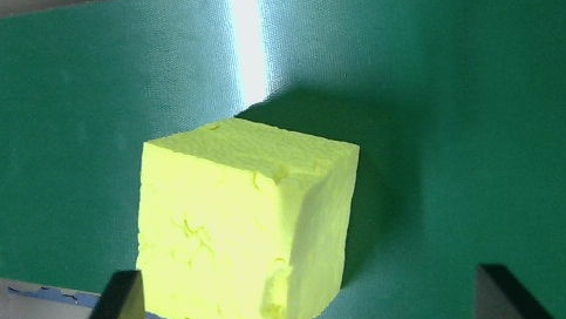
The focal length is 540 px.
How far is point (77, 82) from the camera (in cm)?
27.4
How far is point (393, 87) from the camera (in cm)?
20.2
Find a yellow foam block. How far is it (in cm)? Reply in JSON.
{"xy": [245, 201], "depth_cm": 16.9}
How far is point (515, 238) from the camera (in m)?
0.188
